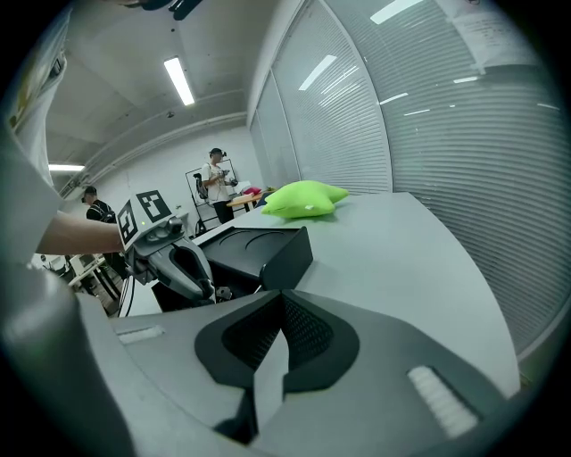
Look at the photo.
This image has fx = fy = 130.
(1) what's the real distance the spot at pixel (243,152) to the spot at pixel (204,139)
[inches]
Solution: 43.9 in
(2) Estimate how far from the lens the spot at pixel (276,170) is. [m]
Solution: 2.299 m
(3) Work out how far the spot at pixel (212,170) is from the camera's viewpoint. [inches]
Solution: 74.9 in
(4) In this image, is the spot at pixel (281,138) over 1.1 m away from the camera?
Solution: Yes
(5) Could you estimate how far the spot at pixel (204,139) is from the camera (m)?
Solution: 2.921 m
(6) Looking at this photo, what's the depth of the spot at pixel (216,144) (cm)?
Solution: 304.3 cm
